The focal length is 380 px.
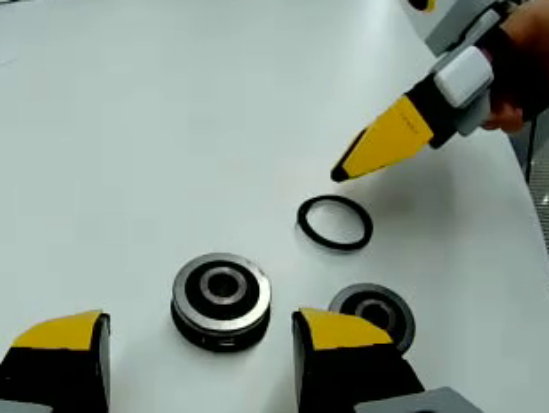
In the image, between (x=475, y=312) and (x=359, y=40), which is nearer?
(x=475, y=312)

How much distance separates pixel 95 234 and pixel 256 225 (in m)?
0.091

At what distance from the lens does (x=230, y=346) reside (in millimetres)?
153

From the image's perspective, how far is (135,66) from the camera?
0.366m

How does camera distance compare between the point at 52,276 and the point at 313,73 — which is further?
the point at 313,73

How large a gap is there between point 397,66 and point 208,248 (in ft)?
1.347

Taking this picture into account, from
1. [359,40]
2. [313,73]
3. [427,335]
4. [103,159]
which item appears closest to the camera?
[427,335]

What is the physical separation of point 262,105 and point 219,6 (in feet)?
1.395

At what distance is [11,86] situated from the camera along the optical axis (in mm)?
298

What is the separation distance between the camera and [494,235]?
0.238 metres

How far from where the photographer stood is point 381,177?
0.896 feet

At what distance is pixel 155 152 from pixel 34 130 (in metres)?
0.105

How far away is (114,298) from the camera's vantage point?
6.40 inches

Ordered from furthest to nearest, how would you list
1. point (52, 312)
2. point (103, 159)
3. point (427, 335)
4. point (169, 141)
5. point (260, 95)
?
point (260, 95), point (169, 141), point (103, 159), point (427, 335), point (52, 312)

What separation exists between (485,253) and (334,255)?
0.363 feet

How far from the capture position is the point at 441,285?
201 millimetres

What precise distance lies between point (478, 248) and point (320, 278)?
119 millimetres

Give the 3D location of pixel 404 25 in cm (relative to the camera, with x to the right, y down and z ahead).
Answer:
(30.7, -37.9, 73.6)

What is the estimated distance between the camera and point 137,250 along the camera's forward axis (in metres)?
0.187

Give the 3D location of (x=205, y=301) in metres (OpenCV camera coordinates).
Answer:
(-0.027, 0.040, 0.150)

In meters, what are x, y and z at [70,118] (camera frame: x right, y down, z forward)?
(-0.167, -0.069, 0.269)

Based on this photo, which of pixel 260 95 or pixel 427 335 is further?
pixel 260 95

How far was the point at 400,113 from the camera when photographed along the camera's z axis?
19.1cm
